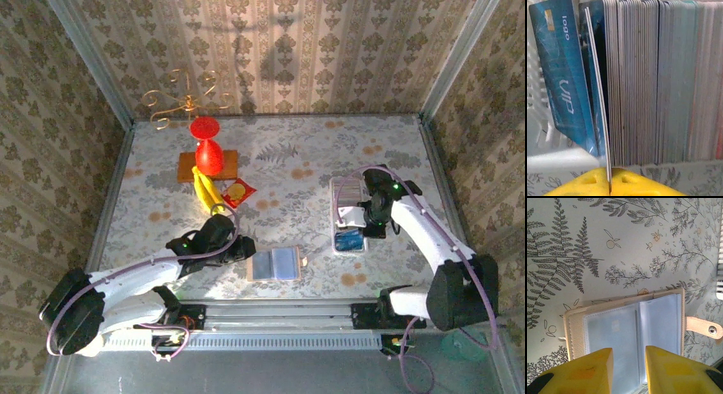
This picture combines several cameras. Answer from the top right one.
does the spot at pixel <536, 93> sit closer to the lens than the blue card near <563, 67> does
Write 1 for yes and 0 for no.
0

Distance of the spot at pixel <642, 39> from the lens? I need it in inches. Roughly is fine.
4 in, roughly.

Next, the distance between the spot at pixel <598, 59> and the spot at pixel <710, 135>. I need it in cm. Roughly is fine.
7 cm

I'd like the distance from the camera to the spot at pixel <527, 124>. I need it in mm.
Looks like 158 mm.

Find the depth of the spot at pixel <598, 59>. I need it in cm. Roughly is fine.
Close to 11 cm.

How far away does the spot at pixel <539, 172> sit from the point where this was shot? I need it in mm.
The spot at pixel <539, 172> sits about 138 mm away.

